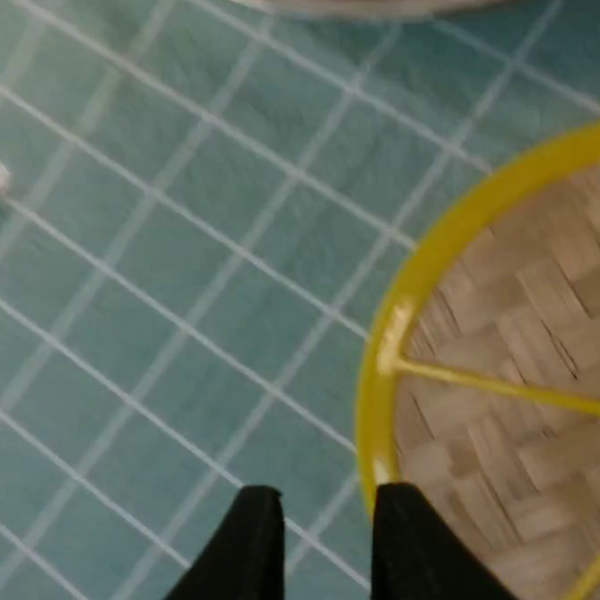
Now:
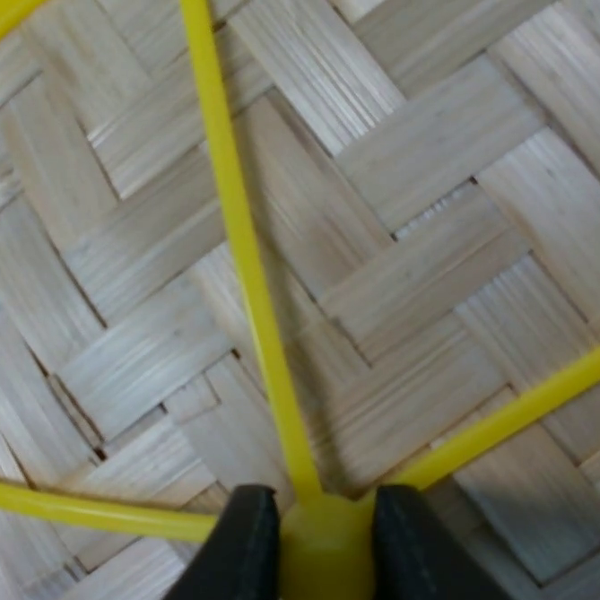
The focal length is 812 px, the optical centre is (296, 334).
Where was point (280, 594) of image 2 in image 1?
on the gripper
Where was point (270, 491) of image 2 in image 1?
on the gripper
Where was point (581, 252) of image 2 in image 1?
out of view
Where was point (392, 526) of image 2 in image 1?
on the gripper
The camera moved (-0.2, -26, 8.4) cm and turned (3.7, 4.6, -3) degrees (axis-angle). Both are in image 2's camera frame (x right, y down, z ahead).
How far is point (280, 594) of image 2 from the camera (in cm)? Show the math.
Same point in image 1: it moves with the camera, so can't triangulate
Estimated depth ≈ 10.4 cm
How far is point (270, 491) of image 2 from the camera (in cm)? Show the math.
Same point in image 1: it moves with the camera, so can't triangulate
Estimated depth ≈ 11.4 cm
